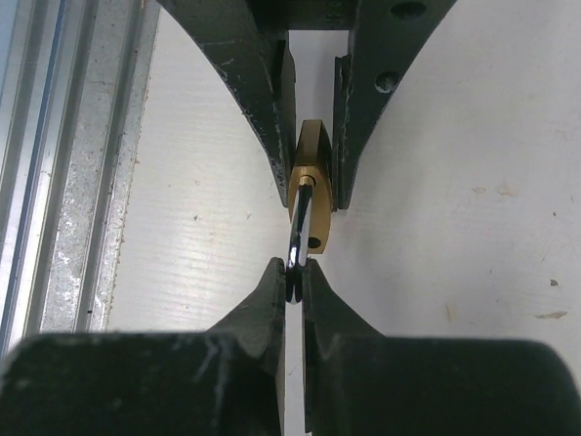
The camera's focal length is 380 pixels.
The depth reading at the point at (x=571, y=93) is 7.7 inches.
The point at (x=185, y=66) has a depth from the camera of 8.6 inches.
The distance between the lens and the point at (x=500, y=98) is 7.8 inches.
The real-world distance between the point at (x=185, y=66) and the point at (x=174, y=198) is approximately 3.0 inches.
